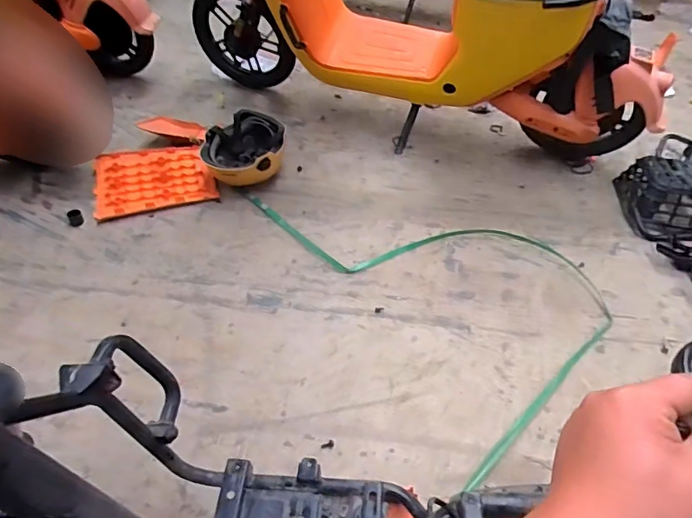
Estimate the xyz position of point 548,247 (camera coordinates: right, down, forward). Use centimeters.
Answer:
(56.5, -3.3, 139.0)

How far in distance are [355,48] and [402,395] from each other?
1.092 m

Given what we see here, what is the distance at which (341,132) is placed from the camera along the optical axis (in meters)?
1.747

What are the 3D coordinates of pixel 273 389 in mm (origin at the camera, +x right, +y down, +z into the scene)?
(-148, 267, 1018)

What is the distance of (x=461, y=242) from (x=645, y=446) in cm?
111.8

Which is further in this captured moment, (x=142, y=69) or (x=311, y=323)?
(x=142, y=69)

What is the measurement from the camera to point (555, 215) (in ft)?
4.898

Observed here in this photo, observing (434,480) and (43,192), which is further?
(43,192)

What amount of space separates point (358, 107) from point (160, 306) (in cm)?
111.6

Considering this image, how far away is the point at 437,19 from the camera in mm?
2511

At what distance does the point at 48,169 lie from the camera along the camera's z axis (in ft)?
4.928

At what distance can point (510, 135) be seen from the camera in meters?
1.796

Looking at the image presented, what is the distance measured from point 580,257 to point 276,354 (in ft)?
2.875

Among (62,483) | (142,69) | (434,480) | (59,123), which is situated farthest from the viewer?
(142,69)

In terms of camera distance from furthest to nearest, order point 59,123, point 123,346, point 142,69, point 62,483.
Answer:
point 142,69
point 59,123
point 123,346
point 62,483

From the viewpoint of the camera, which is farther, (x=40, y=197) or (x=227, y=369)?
(x=40, y=197)

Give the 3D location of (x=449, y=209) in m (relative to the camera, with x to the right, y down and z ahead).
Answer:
(0.305, -0.144, 1.464)

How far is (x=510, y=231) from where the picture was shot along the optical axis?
1429 mm

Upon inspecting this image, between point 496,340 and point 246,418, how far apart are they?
1.927 ft

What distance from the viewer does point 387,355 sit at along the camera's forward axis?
109.3 centimetres

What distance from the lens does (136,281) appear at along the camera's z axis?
1210mm

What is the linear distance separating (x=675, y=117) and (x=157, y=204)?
6.637ft

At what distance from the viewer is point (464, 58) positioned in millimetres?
1484
